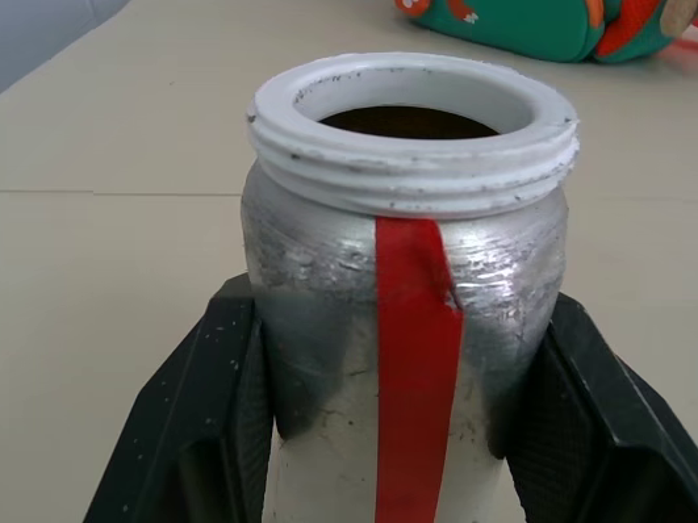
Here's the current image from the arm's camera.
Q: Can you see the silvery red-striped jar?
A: Yes
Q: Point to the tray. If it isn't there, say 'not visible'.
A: not visible
